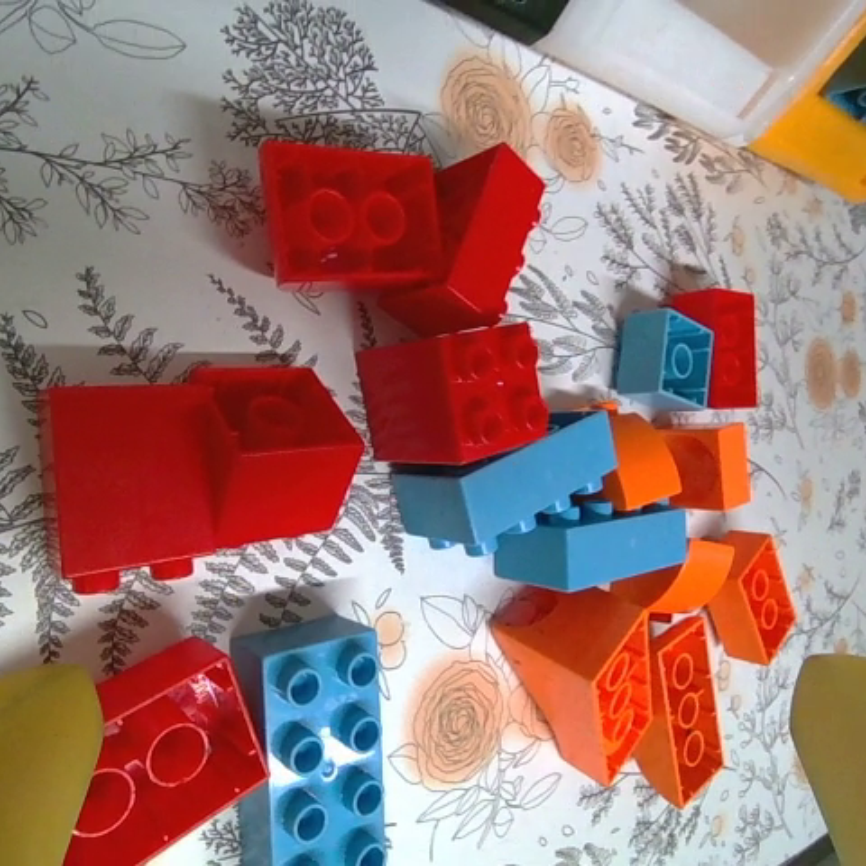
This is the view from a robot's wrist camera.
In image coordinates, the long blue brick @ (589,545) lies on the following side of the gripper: right.
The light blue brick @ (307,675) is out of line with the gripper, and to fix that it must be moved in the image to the right.
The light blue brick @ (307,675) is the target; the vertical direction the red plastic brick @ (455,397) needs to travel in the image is down.
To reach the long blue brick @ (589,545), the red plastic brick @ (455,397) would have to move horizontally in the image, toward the right.
